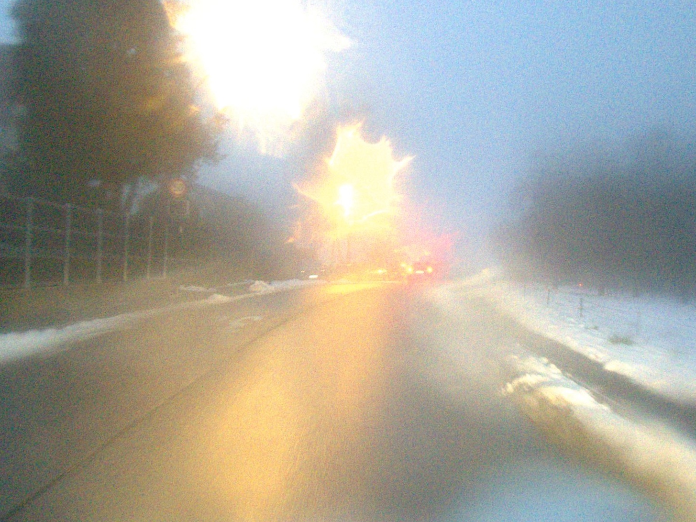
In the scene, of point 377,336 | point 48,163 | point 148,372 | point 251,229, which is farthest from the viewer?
point 251,229

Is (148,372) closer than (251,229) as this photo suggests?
Yes

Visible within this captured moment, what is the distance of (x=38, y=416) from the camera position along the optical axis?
7155 millimetres

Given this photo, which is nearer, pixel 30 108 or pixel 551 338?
pixel 551 338

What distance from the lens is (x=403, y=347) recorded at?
40.0 ft

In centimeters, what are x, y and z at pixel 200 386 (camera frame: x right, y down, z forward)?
(-164, 133, 864)

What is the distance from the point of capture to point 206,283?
3238 cm

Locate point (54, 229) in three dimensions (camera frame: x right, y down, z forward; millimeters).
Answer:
(-6789, -701, 17958)

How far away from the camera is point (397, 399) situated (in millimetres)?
7921

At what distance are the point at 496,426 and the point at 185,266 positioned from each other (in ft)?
85.4

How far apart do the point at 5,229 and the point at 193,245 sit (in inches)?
673

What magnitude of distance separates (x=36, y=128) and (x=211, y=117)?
1227cm

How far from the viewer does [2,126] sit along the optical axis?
32553 millimetres

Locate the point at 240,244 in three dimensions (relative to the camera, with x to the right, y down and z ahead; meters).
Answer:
(-6.46, -0.93, 46.39)

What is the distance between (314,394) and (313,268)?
42253 millimetres

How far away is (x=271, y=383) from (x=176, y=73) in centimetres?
1905

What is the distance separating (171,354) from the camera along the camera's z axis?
37.2 feet

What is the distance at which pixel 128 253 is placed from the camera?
2219 cm

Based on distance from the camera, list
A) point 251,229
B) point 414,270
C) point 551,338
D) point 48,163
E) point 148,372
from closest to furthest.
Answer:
1. point 148,372
2. point 551,338
3. point 48,163
4. point 251,229
5. point 414,270

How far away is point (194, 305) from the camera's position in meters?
21.5

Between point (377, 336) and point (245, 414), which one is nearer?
point (245, 414)

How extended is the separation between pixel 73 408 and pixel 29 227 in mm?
10138

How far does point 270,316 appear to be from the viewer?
1822cm
